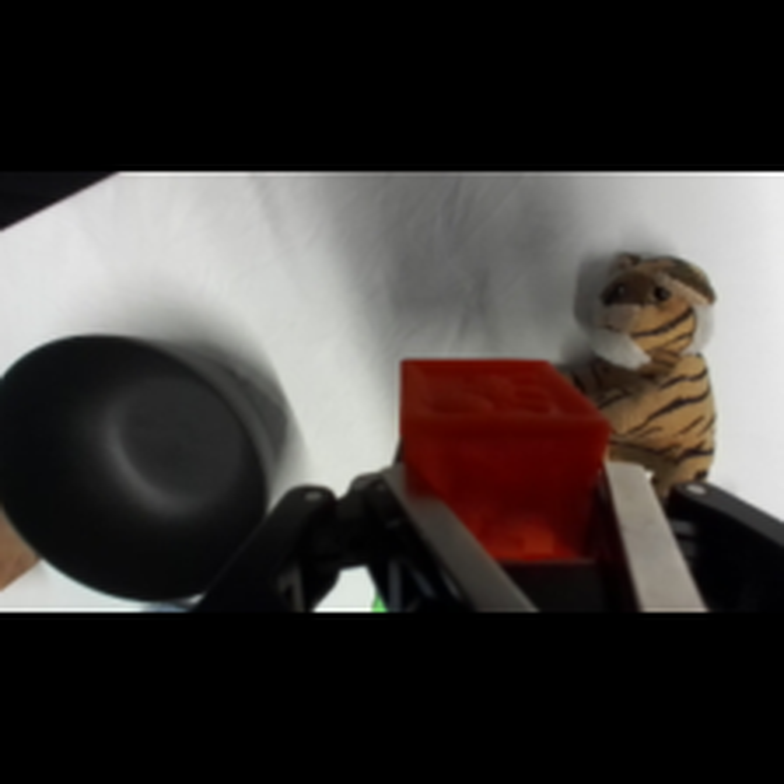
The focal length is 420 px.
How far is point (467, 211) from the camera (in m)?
0.247
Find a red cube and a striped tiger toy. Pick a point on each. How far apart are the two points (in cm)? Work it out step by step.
Red cube: at (512, 449), depth ≈ 10.8 cm
Striped tiger toy: at (649, 334), depth ≈ 20.5 cm
Offset in the image plane ≈ 10.3 cm
Depth offset = 20.5 − 10.8 = 9.7 cm
Distance = √(offset in the image plane² + depth offset²) = √(10.3² + 9.7²) = 14.1 cm
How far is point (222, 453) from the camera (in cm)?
30.1
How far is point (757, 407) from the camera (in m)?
0.263
